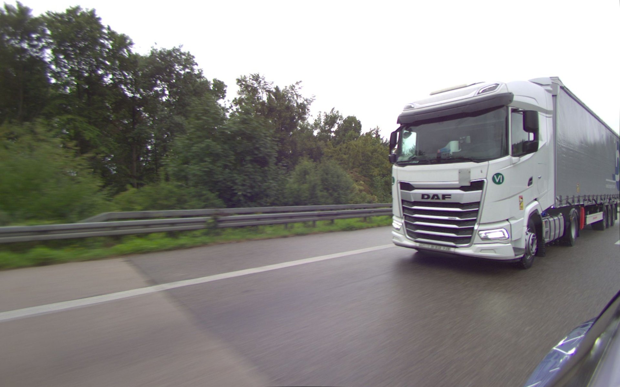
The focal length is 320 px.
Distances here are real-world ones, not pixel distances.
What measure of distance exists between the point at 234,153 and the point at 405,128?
426 inches

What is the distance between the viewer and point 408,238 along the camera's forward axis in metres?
6.93

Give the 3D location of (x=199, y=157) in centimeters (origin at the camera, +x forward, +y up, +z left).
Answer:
(1337, 131, 445)

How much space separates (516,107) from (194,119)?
12621 mm

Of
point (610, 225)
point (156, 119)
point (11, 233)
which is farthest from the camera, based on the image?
point (156, 119)

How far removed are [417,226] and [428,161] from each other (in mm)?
1352

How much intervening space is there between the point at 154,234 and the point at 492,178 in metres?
8.27

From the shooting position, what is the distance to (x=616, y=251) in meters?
7.85

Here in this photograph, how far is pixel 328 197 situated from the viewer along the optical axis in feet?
60.0

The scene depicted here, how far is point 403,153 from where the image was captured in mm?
7560

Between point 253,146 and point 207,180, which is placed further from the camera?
point 253,146

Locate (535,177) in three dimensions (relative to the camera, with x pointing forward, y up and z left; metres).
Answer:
(6.29, 0.24, -4.51)

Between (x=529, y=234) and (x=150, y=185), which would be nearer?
(x=529, y=234)

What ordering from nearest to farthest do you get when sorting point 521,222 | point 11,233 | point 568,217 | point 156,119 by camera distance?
point 521,222, point 11,233, point 568,217, point 156,119

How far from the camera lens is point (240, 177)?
46.0 ft

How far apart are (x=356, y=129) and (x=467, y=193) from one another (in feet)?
149

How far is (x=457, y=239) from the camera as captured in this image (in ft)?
20.3

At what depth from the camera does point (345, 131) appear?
4701 centimetres

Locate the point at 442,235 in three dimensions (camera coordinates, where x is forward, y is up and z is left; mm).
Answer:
(6323, -876, -2703)

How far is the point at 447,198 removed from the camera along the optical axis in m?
6.20

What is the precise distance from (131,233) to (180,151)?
7572mm

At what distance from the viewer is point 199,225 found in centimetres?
893

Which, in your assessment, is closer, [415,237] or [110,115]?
[415,237]
